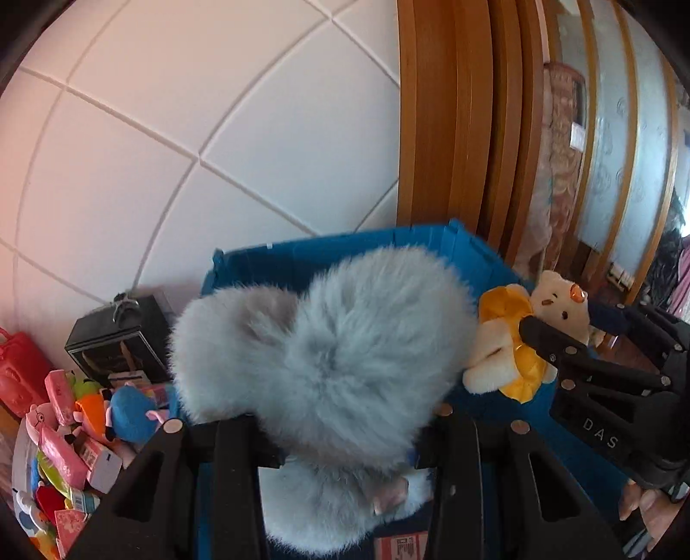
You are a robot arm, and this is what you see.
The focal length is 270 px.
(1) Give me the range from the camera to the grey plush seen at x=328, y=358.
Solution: ~81 mm
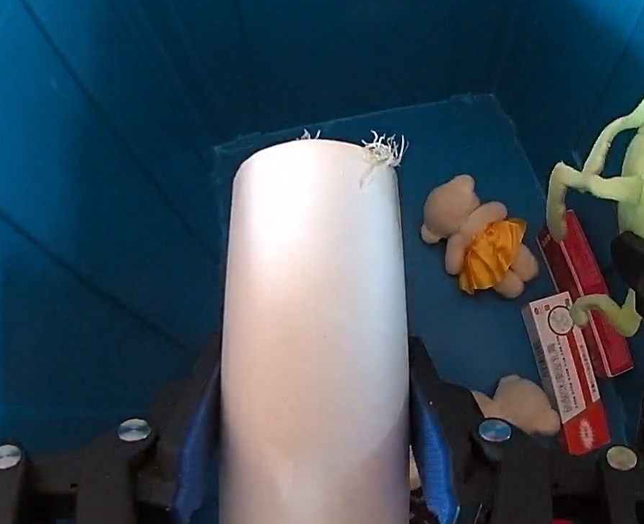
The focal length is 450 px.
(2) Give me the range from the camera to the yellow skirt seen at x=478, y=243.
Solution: ~343 mm
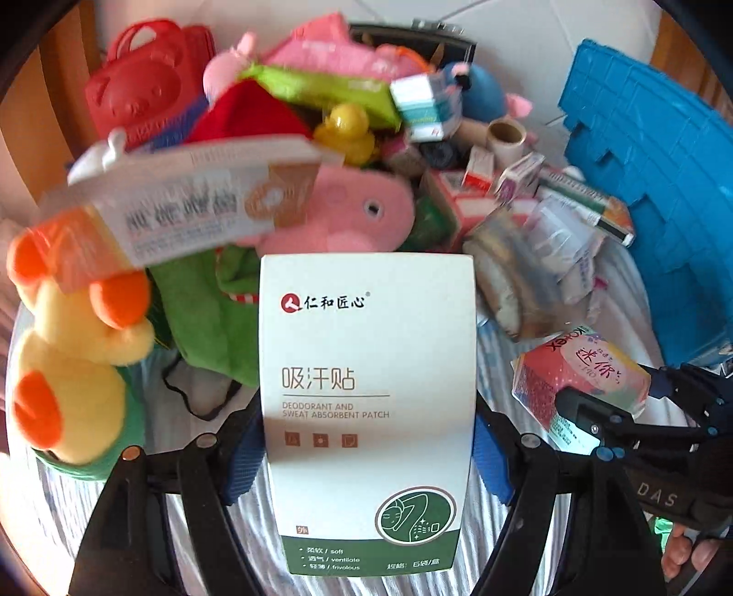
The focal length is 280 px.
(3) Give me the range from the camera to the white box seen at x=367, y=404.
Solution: ~88 mm
